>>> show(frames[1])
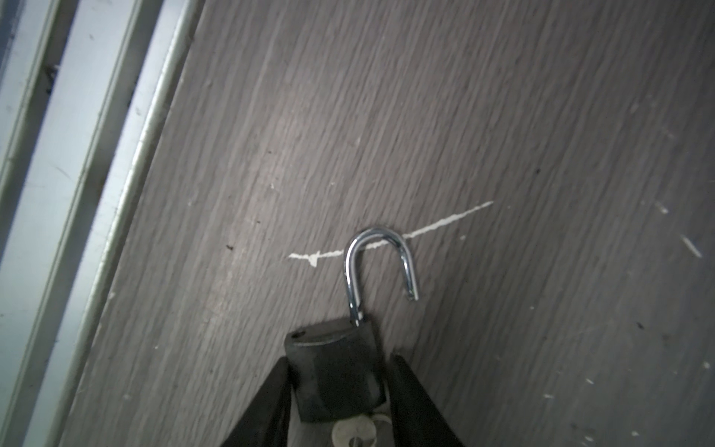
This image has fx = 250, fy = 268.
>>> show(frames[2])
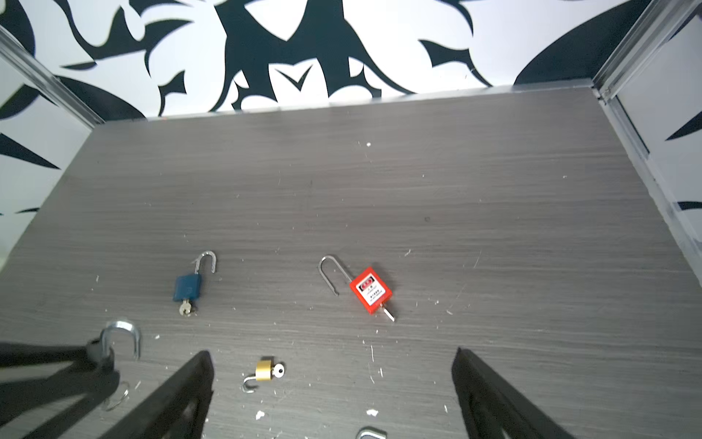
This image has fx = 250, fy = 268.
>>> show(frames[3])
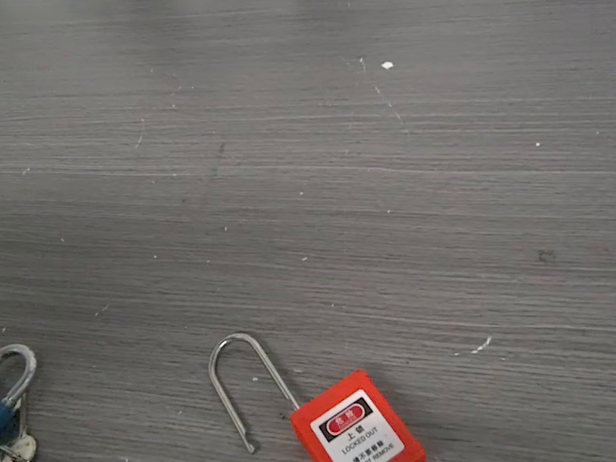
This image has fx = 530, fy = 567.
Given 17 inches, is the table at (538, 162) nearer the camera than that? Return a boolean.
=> true
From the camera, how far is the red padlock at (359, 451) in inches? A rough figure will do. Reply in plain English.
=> In this image, the depth of the red padlock at (359, 451) is roughly 8 inches.
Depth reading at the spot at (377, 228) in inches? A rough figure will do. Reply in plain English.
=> The distance between the lens and the spot at (377, 228) is 12 inches.
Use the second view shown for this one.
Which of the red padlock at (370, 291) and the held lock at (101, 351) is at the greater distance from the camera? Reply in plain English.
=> Between the red padlock at (370, 291) and the held lock at (101, 351), the more distant from the lens is the red padlock.
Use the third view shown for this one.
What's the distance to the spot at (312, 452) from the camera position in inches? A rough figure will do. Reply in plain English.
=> The distance from the camera to the spot at (312, 452) is 8 inches.
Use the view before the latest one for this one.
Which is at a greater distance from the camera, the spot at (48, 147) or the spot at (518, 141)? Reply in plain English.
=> Of the spot at (48, 147) and the spot at (518, 141), the more distant from the viewpoint is the spot at (48, 147).
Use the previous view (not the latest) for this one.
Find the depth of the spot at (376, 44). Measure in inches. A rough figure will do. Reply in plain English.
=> From where the picture was taken, the spot at (376, 44) is about 18 inches away.
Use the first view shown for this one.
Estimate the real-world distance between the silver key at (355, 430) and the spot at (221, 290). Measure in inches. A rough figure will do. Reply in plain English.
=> The silver key at (355, 430) and the spot at (221, 290) are 3 inches apart.
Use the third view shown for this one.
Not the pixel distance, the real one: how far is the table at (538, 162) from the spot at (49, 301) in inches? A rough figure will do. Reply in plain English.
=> A straight line from the table at (538, 162) to the spot at (49, 301) would be 12 inches long.
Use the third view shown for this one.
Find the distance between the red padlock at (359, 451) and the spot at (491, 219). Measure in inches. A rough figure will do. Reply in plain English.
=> Taking depth into account, the red padlock at (359, 451) and the spot at (491, 219) are 6 inches apart.
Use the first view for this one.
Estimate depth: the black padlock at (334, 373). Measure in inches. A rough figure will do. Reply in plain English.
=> The black padlock at (334, 373) lies at roughly 3 inches from the camera.
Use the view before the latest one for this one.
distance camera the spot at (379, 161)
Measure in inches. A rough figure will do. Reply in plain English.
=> The depth at the spot at (379, 161) is 18 inches.
